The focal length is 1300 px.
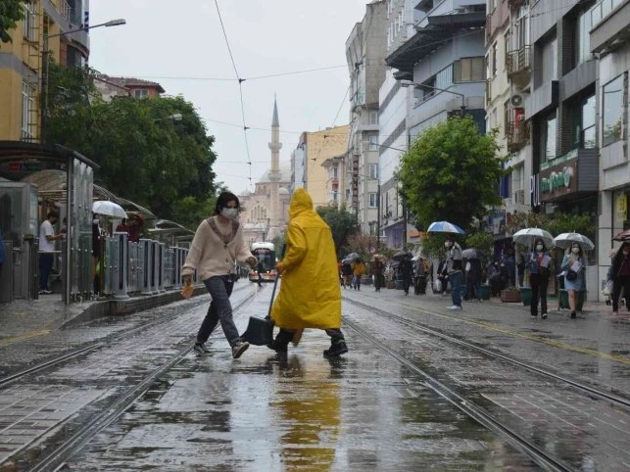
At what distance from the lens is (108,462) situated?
650 centimetres

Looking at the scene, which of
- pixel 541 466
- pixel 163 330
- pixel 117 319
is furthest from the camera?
pixel 117 319

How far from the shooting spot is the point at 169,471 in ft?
20.5

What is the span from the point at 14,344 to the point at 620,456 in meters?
9.63

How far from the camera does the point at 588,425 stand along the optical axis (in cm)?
821

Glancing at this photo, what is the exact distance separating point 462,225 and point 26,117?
19.9 meters

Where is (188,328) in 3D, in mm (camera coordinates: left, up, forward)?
(1937, -1419, 19958)

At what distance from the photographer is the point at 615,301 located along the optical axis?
28.9 metres

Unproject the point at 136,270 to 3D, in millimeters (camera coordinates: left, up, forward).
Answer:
(4054, -791, 29603)

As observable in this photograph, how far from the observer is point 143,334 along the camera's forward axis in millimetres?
17924

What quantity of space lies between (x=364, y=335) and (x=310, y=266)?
17.3 ft

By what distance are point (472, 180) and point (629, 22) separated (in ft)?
65.8

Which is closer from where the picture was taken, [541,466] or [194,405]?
[541,466]

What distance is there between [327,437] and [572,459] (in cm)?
144

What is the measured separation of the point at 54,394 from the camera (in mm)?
9669

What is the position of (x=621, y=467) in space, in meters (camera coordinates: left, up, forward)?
(-1.54, -1.16, 6.54)

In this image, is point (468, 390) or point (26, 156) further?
point (26, 156)

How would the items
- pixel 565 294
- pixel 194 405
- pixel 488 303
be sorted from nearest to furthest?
pixel 194 405
pixel 565 294
pixel 488 303

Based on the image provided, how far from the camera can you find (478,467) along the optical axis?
6.46 metres

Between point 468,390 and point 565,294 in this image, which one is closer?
point 468,390

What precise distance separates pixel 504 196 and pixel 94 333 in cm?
4464

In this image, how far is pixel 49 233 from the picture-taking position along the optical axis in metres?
27.7

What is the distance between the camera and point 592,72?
137 ft
